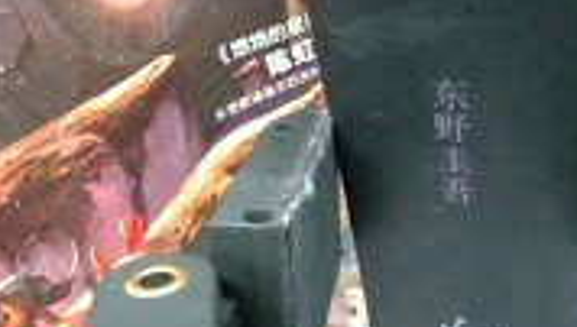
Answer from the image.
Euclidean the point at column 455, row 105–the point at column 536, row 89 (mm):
10
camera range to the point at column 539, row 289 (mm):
96
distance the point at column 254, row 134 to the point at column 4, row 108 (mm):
76
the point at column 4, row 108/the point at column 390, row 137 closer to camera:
point at column 390, row 137
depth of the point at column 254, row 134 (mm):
229
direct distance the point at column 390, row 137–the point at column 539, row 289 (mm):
31
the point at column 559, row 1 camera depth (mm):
77
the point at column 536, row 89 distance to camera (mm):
83
